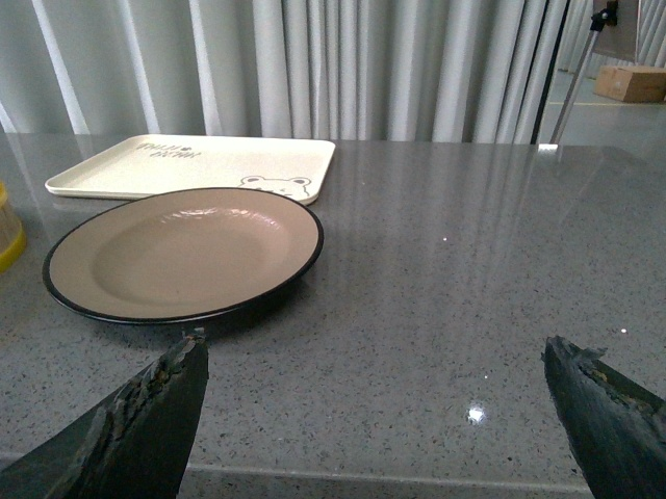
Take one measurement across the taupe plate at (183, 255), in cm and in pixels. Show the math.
Real size: about 21.7 cm
Edge pixels: (44, 279), (322, 233)
Apparent size = sqrt((322 - 44)^2 + (279 - 233)^2) = 282 px
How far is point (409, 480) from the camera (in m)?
0.22
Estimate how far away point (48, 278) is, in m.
0.30
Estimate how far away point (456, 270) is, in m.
0.40
